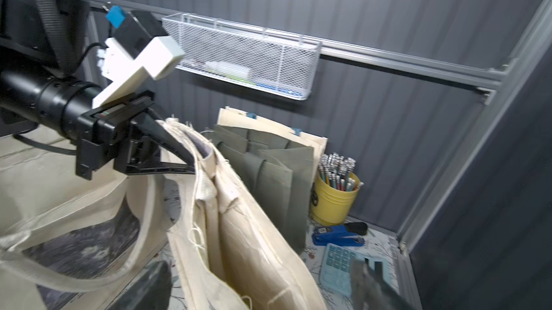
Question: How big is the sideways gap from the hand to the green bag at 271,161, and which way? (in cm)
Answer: Just about 1.1 centimetres to the right.

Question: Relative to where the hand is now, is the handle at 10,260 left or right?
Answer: Left, no doubt.

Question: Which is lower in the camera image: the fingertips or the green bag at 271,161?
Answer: The fingertips are lower in the camera image.

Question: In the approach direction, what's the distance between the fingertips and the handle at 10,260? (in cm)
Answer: 8.4 centimetres from the fingertips.

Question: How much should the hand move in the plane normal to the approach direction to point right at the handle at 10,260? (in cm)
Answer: Move 25.8 centimetres to the left and 10.6 centimetres down.

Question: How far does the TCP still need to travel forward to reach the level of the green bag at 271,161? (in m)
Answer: Close to 0.270 metres.

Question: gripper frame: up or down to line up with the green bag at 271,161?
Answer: It's down.

